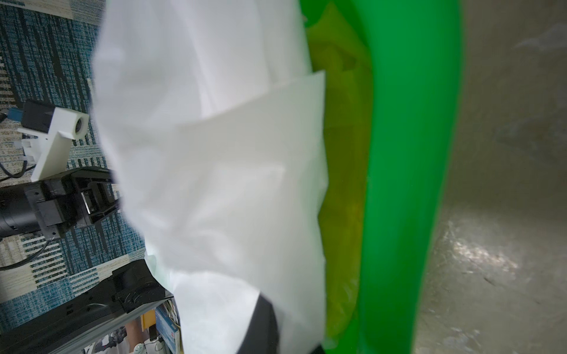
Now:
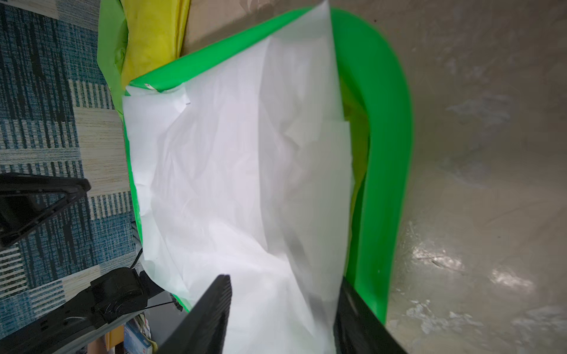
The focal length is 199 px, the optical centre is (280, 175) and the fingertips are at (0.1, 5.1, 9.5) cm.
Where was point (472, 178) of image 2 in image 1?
[559, 154]
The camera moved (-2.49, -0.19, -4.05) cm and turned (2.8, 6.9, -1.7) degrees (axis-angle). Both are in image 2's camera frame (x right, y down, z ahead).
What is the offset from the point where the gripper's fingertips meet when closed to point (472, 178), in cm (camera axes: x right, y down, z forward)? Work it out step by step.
Match in image 1: (559, 154)
Lens distortion: small
Without the rotation = (559, 154) rotated by (-2.8, -6.9, 1.7) degrees = (498, 173)
Shift in x = 498 - 472 = 26 px
Pixels from centre = 498 - 280 = 218 px
Depth = (focal length * move right - pixels from centre * move ahead) / shift = (199 * (-2.49) - 218 * (-4.05)) / 26 = (-495.51 - (-882.9)) / 26 = 387.39 / 26 = 14.9 cm
Right of the camera = (x - centre x) * depth / focal length = (472 - 280) * 14.9 / 199 = 14.4 cm
Down from the camera = (y - centre y) * depth / focal length = (178 - 175) * 14.9 / 199 = 0.2 cm
From the fingertips = (right, down, depth) - fingertips = (14.4, 0.2, 14.9) - (0.1, 5.1, 9.5) = (14.3, -4.9, 5.4) cm
If I closed now, would that point be between the fingertips? no
